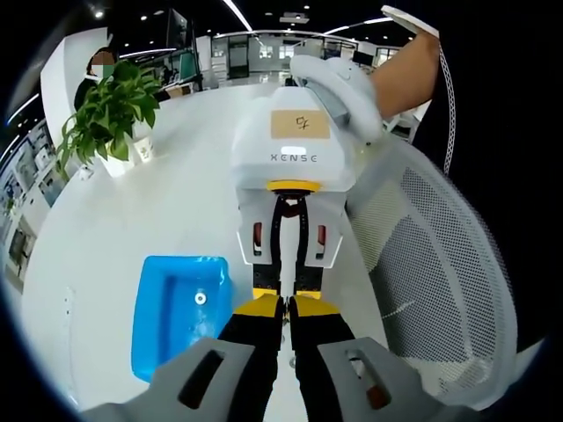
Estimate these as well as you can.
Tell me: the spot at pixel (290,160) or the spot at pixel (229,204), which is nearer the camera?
spot at pixel (290,160)
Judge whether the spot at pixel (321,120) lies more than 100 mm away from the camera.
no
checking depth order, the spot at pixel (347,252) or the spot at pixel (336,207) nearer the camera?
spot at pixel (336,207)
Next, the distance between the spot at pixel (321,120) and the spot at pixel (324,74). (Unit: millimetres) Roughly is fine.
28
